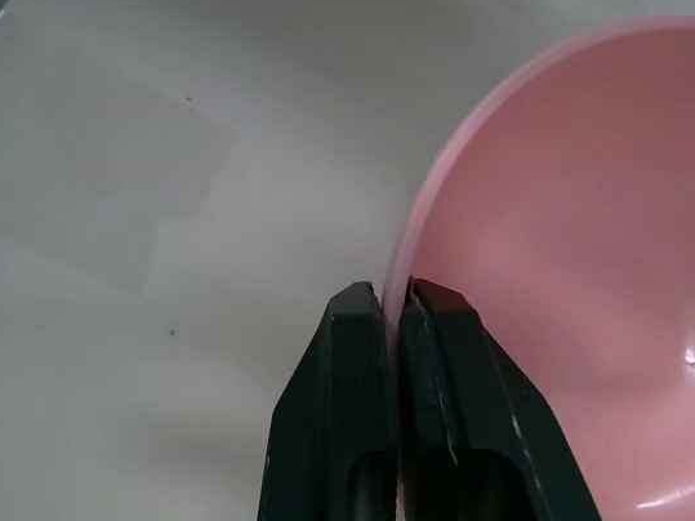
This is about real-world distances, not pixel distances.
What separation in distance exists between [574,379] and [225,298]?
101mm

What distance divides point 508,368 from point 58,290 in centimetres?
12.7

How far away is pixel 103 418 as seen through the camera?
14.0 centimetres

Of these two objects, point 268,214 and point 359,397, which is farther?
point 268,214

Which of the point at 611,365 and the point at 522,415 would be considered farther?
the point at 611,365

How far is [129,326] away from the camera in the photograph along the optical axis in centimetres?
14.7

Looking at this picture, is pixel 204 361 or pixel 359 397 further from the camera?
pixel 204 361

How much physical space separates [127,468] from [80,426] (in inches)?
0.68

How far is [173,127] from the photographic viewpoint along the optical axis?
162 mm

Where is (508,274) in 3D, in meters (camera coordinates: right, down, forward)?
(0.037, 0.003, 0.118)

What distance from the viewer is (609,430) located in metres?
0.130

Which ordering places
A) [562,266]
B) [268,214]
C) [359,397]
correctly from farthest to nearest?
[268,214], [562,266], [359,397]

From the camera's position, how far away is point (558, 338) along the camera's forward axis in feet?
0.412

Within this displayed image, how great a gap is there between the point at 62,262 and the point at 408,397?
4.66 inches

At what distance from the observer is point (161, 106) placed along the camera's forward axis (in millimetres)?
162

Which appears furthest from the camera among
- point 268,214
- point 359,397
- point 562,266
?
point 268,214

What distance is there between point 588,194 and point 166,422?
12.6 cm

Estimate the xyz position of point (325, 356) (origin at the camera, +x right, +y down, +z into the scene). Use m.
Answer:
(-0.003, 0.013, 0.070)

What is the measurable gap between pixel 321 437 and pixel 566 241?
0.084 metres

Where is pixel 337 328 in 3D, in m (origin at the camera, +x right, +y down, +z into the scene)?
(-0.001, 0.010, 0.073)

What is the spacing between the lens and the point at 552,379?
0.126 metres

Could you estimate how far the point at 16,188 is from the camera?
0.467 ft

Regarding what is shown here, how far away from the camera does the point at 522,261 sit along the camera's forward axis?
11.9cm
